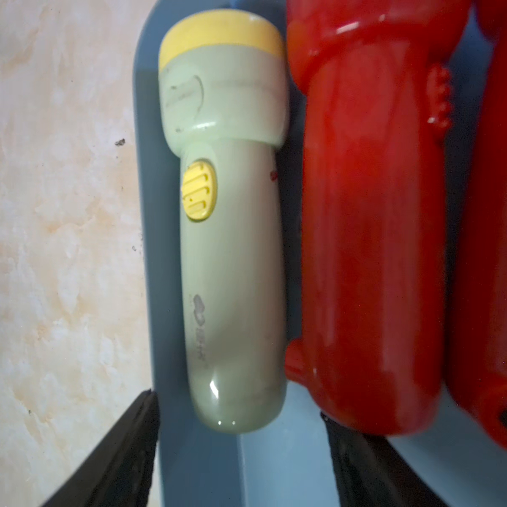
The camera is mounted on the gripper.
**Do you know how far the fingertips are from the blue tray near [268, 467] (mm)?**
52 mm.

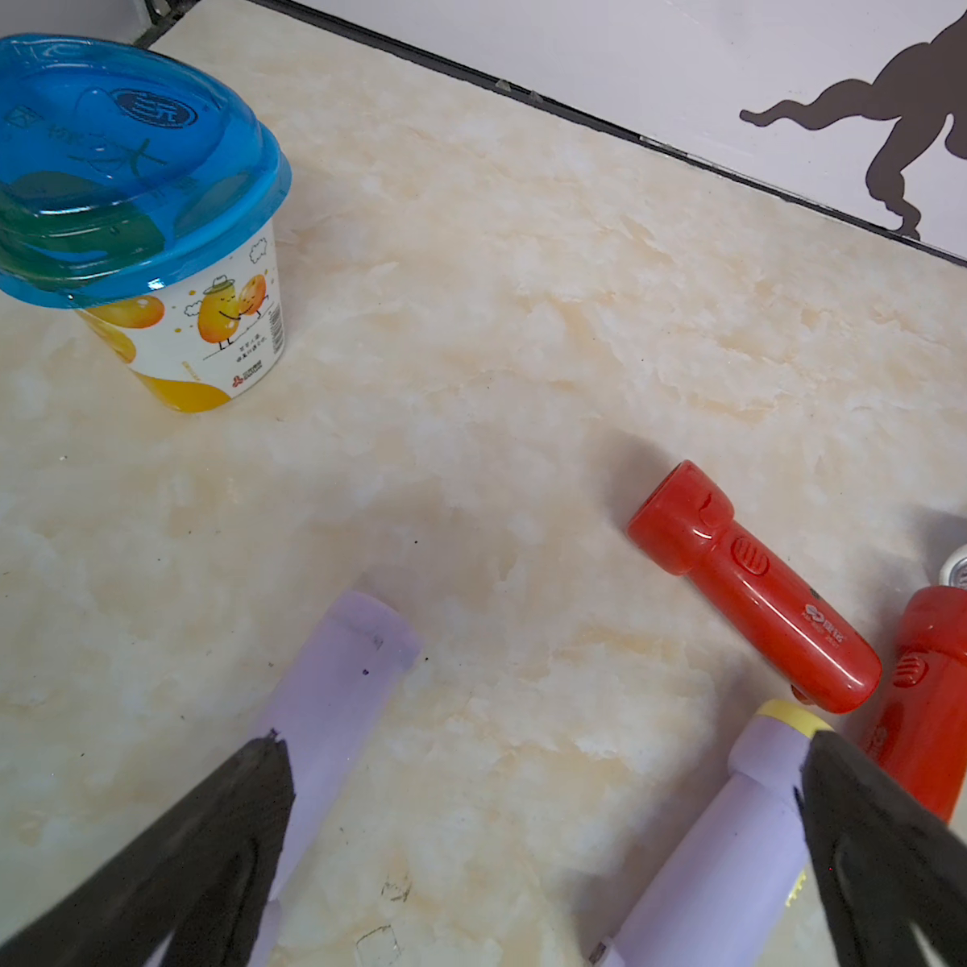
**Do you know how far the fingertips are from the red flashlight near [684, 529] (mm)?**
157 mm.

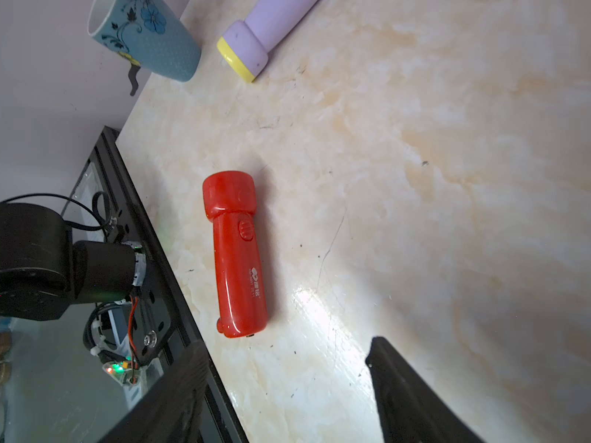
**Do you know how far the fingertips are from the red flashlight near [229, 186] (mm)?**
147 mm.

